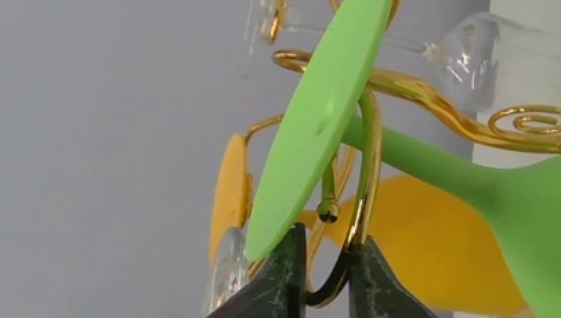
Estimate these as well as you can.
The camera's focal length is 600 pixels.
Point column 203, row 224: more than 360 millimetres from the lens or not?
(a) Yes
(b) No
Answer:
a
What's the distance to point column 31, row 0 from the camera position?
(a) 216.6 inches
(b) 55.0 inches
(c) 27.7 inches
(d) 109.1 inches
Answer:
c
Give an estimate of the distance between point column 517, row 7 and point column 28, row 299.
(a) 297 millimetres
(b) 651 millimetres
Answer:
b
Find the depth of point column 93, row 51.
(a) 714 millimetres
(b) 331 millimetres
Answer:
a
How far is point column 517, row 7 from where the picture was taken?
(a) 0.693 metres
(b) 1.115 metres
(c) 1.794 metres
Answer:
a
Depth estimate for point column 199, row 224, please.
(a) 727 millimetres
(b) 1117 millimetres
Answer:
a
